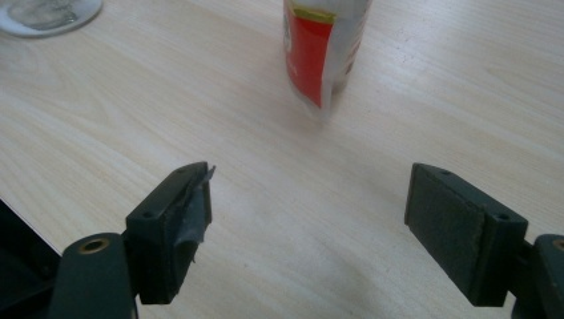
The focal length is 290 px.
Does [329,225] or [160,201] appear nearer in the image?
[160,201]

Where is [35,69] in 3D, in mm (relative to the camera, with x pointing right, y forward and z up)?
(-173, 201, 63)

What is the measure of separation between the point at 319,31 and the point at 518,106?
0.152 m

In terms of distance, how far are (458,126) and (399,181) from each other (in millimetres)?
60

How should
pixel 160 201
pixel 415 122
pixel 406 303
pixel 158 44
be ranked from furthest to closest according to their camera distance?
1. pixel 158 44
2. pixel 415 122
3. pixel 406 303
4. pixel 160 201

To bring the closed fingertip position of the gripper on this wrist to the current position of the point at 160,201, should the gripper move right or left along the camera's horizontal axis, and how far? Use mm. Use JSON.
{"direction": "left", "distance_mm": 39}

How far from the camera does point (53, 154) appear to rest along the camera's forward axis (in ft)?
0.532

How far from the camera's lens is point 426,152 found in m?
0.166

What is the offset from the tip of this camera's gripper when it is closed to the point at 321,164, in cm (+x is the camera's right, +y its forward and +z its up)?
(1.3, 4.8, 0.4)

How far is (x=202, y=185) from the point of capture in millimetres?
88

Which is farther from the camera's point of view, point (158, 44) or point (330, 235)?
point (158, 44)

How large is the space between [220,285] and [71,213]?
8.5 centimetres

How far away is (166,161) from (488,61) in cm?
23.6

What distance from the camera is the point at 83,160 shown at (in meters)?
0.160

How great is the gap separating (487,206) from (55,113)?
224 mm

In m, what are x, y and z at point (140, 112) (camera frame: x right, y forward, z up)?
(-0.088, 0.180, 0.029)

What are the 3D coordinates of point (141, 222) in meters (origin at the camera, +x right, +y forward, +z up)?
(-0.031, 0.063, -0.014)

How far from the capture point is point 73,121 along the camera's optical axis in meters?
0.176

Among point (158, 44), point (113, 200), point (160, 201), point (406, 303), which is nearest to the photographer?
point (160, 201)

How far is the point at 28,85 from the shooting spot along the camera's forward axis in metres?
0.192

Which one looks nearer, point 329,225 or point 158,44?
point 329,225

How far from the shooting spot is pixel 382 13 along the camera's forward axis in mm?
245

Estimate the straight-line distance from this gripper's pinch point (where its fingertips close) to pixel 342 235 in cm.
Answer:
4.3

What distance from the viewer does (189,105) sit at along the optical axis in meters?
0.184

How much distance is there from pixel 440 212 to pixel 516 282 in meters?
0.022

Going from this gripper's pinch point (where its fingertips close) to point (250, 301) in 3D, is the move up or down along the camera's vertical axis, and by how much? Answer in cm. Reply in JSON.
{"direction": "down", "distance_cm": 5.3}

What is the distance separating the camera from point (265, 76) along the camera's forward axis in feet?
0.655
